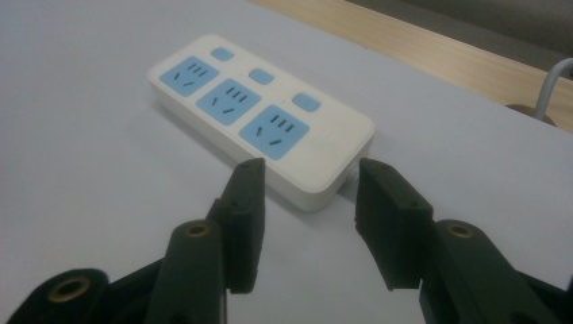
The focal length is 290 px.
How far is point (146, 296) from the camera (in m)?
0.06
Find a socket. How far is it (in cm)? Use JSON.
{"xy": [230, 100], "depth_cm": 20.4}
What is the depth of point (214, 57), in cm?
23.2
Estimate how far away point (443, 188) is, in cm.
19.8
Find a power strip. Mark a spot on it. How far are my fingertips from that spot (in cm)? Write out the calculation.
Where the fingertips would meet: pixel (309, 179), depth ≈ 11.2 cm
Power strip: pixel (268, 118), depth ≈ 19.5 cm
Ahead = object depth - fingertip depth = 19.5 - 11.2 = 8.3 cm
Right of the fingertips ≈ -2.1 cm
Down from the fingertips ≈ -3.6 cm
Distance = √(ahead² + right² + down²) = √(8.3² + (-2.1)² + (-3.6)²) = 9.3 cm
